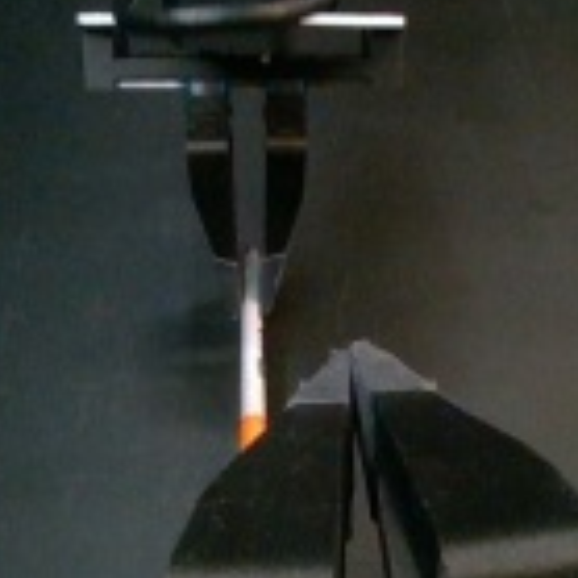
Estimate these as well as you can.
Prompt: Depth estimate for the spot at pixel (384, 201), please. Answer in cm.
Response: about 43.2 cm

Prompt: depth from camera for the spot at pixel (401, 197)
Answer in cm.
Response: about 43.3 cm

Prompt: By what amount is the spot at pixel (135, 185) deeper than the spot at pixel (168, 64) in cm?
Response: about 15.5 cm

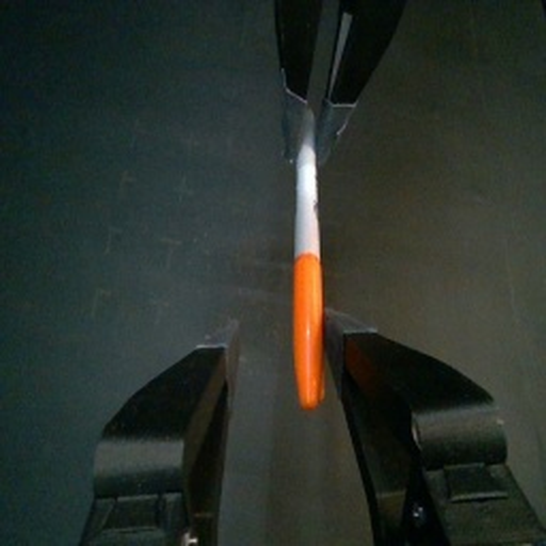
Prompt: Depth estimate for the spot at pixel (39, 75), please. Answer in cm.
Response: about 31.8 cm

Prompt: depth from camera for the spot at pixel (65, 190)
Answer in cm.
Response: about 28.6 cm

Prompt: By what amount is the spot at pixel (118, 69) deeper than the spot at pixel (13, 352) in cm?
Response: about 8.3 cm

